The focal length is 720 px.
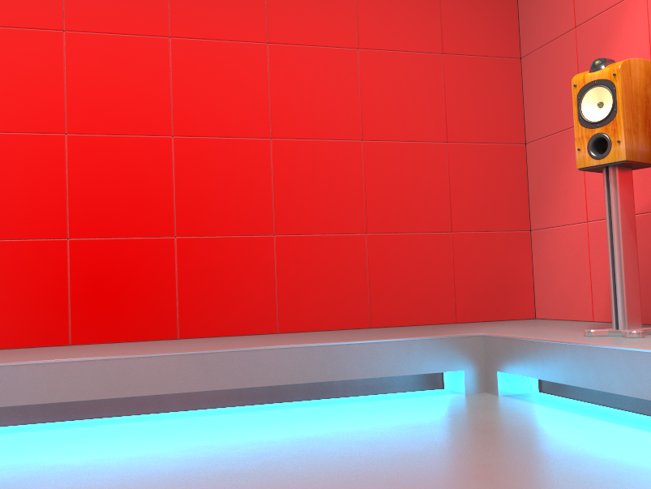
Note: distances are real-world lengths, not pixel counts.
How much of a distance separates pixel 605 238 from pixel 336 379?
157 cm

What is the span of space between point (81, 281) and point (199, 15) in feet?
4.76

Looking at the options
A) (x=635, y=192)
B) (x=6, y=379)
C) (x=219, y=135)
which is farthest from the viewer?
(x=219, y=135)

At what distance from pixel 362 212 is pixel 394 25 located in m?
1.06

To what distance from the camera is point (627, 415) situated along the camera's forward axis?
2.46m

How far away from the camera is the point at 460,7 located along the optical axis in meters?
4.09

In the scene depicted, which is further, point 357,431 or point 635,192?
point 635,192

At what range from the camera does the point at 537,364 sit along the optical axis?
271 cm

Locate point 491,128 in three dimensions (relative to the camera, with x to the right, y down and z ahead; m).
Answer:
(0.94, -0.66, 4.09)

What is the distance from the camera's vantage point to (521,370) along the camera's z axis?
111 inches

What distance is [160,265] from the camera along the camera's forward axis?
11.4 ft

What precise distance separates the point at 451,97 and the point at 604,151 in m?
1.37

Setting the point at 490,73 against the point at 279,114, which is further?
the point at 490,73

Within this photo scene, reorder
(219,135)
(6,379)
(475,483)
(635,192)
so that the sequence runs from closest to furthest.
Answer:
(475,483), (6,379), (635,192), (219,135)

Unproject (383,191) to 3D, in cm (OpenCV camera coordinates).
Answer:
(31, -28, 386)

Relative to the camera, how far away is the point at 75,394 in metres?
2.58

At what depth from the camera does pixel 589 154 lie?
275 cm

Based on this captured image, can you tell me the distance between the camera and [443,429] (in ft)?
7.67

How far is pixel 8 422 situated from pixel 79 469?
90 centimetres

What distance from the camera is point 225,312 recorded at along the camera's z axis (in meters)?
3.56

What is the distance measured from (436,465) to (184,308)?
1917 millimetres

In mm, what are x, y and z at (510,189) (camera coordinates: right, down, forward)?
(1048, -313, 4098)

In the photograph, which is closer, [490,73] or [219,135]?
[219,135]
